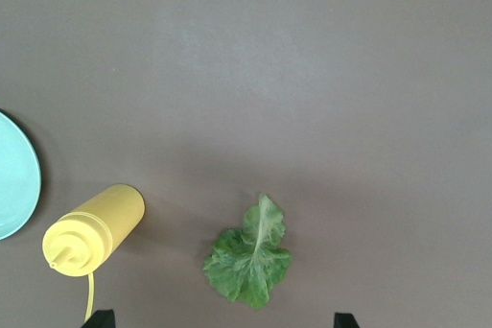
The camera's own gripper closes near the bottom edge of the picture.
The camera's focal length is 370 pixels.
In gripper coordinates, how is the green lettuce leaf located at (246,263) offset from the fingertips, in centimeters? The fingertips will meet the green lettuce leaf located at (246,263) after a gripper-frame move of 0.6 centimeters right, 9.2 centimeters down and 35.5 centimeters forward.
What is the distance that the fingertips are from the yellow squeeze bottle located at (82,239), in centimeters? The yellow squeeze bottle located at (82,239) is 25.6 centimeters away.
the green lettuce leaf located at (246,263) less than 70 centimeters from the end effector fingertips Yes.
